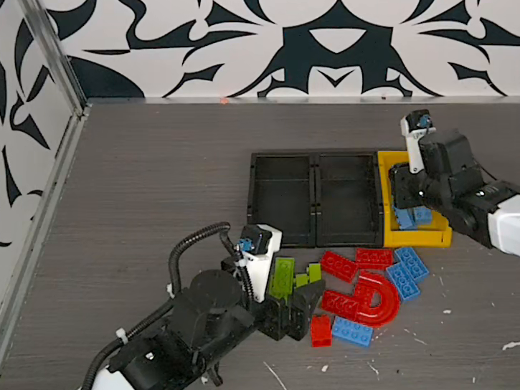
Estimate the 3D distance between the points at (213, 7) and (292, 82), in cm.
25.3
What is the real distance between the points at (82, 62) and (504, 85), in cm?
96.2
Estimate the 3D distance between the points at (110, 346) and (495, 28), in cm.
96.5
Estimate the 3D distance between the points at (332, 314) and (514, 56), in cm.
70.8
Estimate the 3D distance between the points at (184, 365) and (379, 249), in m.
0.453
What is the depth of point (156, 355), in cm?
59.6
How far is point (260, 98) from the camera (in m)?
1.285
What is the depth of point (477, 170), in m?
0.720
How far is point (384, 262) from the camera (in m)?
0.975
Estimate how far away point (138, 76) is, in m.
1.228
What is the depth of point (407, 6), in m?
1.104
